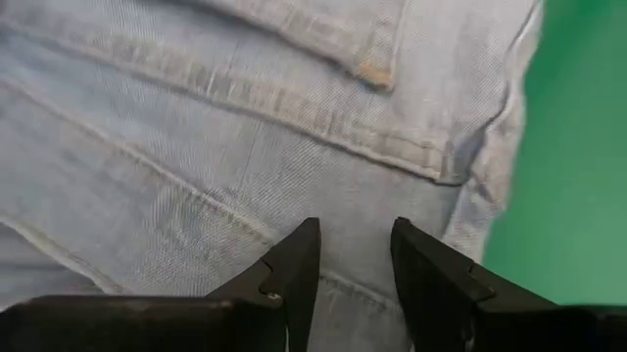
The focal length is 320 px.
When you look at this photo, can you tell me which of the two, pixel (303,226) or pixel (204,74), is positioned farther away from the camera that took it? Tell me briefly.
Probably pixel (204,74).

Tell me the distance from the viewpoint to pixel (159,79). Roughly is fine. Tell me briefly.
Somewhere near 0.12 meters.

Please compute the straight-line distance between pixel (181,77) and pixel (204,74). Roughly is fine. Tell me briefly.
Straight line: 0.01 meters.

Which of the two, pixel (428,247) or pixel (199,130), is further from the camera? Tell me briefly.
pixel (199,130)

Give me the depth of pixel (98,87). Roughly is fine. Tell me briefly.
Around 0.12 meters.

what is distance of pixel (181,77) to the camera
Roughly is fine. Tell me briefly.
Looks like 0.12 meters.

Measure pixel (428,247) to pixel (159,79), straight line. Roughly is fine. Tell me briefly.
Somewhere around 0.11 meters.

